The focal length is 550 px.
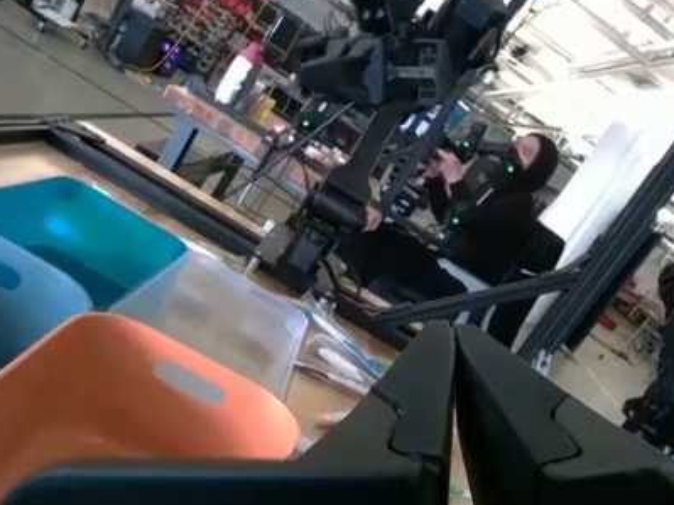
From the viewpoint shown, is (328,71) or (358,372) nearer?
(328,71)

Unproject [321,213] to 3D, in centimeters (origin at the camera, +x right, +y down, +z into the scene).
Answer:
(-1.8, -5.3, 75.7)

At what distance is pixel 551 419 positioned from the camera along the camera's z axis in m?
0.063

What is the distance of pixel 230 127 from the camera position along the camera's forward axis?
5.979 feet

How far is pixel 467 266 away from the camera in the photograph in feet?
6.502

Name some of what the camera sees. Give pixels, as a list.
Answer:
- person [505,195]

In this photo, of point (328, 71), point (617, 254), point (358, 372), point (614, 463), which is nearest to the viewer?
point (614, 463)

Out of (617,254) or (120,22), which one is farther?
(120,22)

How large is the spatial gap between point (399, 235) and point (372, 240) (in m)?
0.103

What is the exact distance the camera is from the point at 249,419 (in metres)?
0.349

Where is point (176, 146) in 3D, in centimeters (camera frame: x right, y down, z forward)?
(-50.6, -34.0, 182.1)

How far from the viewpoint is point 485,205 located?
75.28 inches

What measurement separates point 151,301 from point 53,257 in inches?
4.89

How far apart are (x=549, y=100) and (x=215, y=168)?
10.509 feet

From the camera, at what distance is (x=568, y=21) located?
4.366 metres

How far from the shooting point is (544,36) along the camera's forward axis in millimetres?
4440

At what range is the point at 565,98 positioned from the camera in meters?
4.558

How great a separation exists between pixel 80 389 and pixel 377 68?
0.354m
